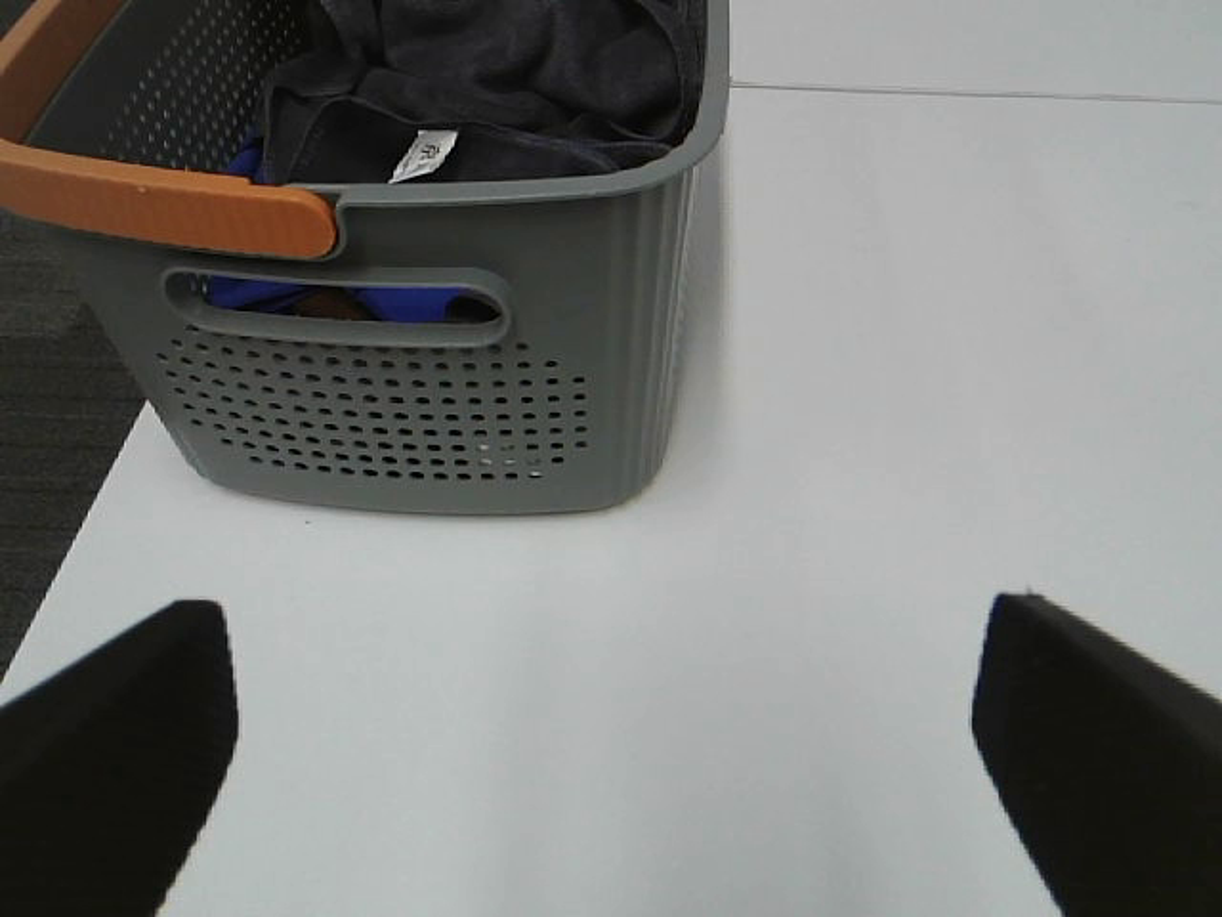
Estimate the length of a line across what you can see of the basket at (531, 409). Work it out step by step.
True size: about 21.9 cm
Edges: (67, 256), (684, 256)
Apparent size = 684 - 67 = 617 px
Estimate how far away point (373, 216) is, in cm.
30.1
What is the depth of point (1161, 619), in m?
0.406
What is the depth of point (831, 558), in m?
0.427
